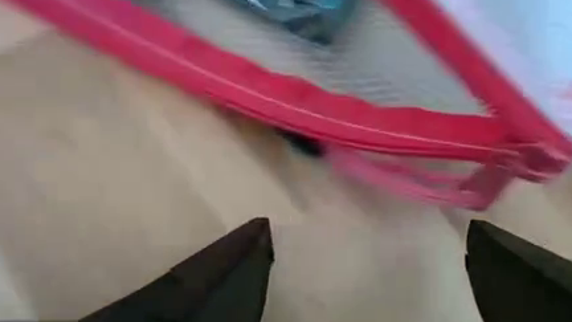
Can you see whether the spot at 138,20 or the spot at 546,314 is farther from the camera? spot at 138,20
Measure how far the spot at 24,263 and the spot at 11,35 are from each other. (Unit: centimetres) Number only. 6.0
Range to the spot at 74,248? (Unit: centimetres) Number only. 10.7
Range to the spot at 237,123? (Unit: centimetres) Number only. 12.4
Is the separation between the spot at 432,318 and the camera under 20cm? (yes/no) yes
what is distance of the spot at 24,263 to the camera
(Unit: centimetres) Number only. 10.4
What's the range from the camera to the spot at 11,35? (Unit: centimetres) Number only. 12.0
